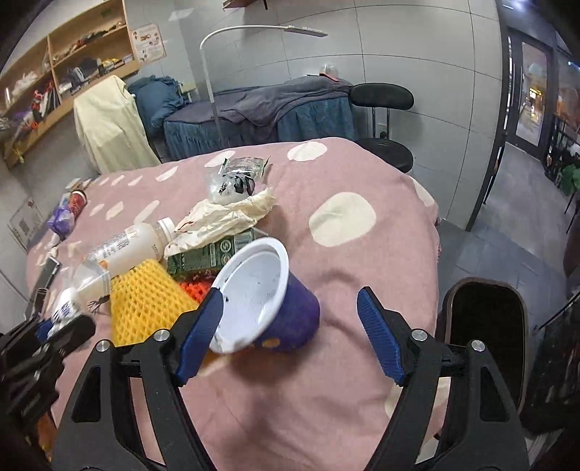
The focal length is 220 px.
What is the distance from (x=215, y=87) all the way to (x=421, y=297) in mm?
2630

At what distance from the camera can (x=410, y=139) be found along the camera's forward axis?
990 millimetres

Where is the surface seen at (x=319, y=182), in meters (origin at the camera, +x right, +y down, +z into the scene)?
(0.035, -0.067, 0.278)

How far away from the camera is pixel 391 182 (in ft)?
0.835

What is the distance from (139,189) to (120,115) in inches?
43.53

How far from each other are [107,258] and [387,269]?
29.4 centimetres

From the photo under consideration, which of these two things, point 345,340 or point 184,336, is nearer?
point 184,336

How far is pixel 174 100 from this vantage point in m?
1.806

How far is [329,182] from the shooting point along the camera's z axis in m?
0.271

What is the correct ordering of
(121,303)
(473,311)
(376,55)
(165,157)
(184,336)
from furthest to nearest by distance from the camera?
(165,157) → (376,55) → (473,311) → (121,303) → (184,336)

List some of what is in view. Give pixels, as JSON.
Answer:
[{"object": "tipped yogurt cup", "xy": [268, 300]}]

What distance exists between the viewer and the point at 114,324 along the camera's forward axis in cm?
13.7

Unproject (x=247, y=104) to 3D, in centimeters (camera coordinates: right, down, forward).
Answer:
(-17.3, -51.3, 76.4)

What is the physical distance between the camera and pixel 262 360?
15.7 cm

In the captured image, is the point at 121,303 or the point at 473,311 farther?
the point at 473,311

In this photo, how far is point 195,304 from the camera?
17.1 cm

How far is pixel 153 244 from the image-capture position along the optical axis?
23.5cm

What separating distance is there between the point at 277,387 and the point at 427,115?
1.192 meters
